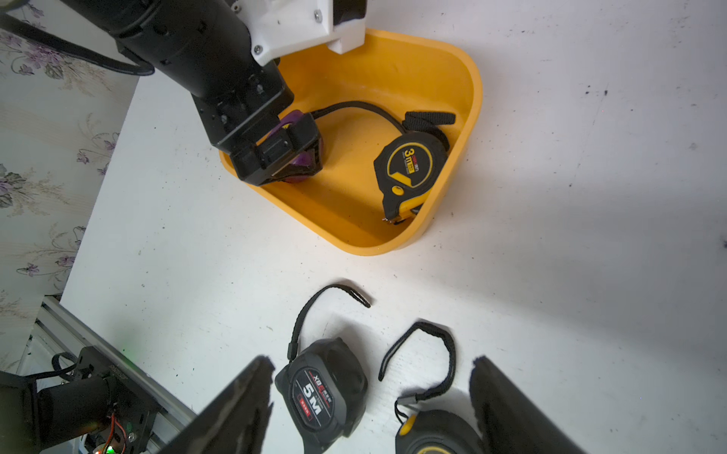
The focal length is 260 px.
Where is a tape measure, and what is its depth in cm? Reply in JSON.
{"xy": [322, 383], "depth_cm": 20.0}
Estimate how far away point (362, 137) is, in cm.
27.8
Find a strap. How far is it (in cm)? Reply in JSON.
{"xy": [347, 289], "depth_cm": 24.4}
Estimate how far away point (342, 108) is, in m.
0.30
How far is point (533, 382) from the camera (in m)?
0.18
